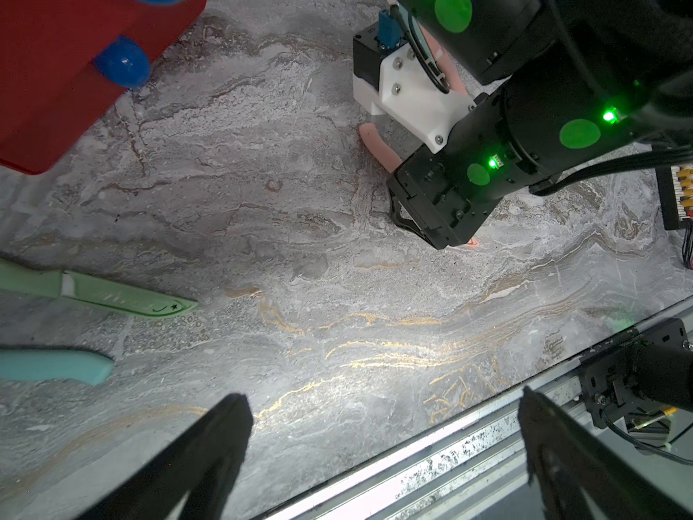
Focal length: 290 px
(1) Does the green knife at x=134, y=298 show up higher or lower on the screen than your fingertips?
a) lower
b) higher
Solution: b
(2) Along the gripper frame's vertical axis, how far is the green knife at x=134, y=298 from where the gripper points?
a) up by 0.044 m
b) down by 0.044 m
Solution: b
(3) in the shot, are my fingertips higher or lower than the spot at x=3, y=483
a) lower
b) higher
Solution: b
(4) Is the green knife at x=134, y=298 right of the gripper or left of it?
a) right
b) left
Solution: b
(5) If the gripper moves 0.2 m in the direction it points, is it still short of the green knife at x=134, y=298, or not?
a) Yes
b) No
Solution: b
